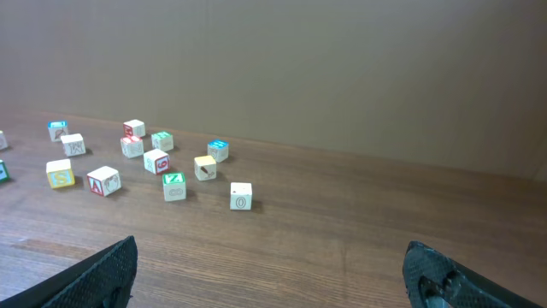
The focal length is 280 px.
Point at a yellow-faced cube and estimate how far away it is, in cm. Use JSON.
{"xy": [57, 168], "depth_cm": 40.5}
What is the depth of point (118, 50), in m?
0.59
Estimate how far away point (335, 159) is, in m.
0.59
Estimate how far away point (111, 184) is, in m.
0.41
